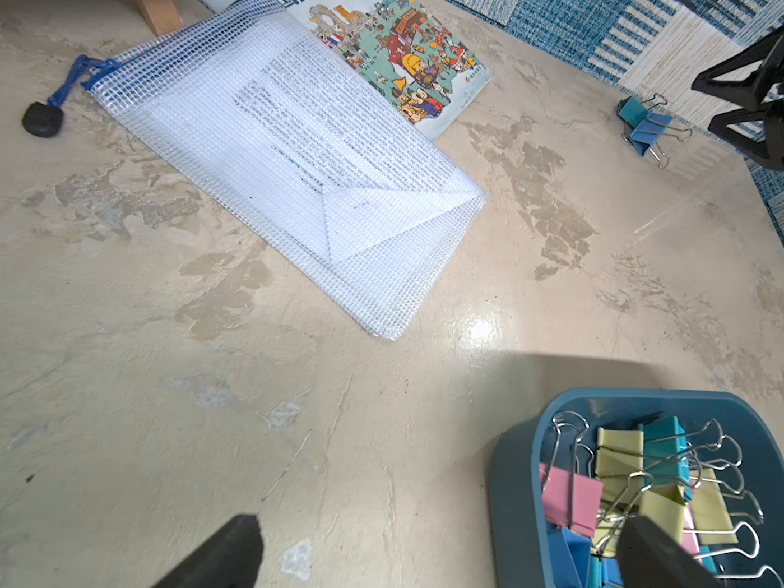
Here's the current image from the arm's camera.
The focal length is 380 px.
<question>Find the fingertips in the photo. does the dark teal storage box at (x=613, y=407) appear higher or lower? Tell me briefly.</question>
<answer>In the photo, the dark teal storage box at (x=613, y=407) appears higher than the fingertips.</answer>
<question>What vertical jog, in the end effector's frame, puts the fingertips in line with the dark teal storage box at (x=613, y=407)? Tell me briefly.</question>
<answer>Shift 0.075 m down.</answer>
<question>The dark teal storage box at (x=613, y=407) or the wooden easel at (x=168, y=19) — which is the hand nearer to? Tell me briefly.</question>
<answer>Closest is the dark teal storage box.</answer>
